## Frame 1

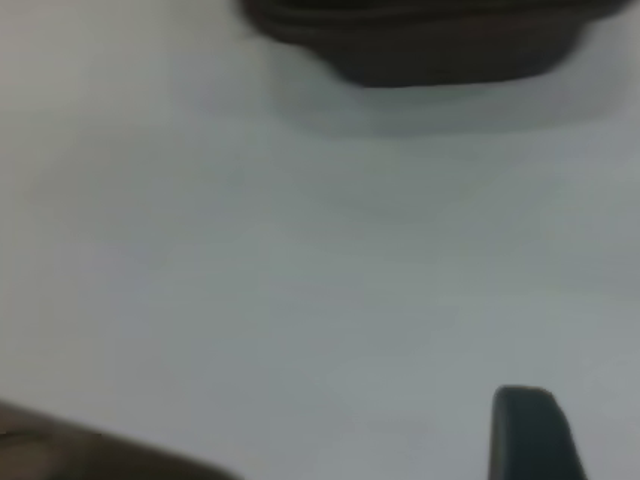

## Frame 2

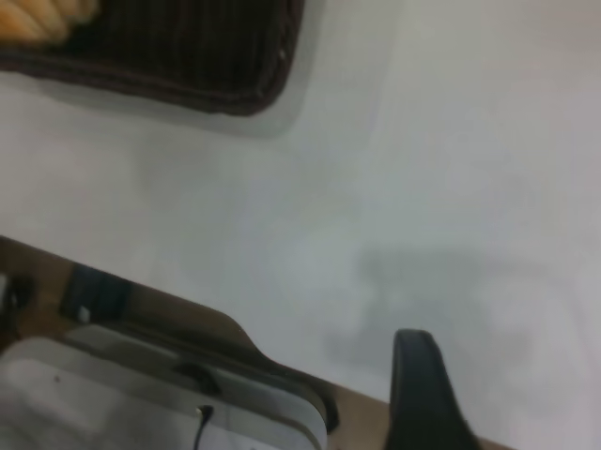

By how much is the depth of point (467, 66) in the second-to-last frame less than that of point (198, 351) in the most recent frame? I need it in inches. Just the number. 26.4
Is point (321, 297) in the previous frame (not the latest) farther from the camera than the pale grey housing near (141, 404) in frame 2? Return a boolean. False
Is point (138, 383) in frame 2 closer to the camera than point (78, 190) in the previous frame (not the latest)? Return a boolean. False
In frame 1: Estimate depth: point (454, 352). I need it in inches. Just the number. 17.6
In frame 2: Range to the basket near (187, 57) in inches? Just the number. 19.3
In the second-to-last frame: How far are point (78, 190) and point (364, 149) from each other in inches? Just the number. 6.3
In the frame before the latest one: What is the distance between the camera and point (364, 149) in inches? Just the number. 19.6
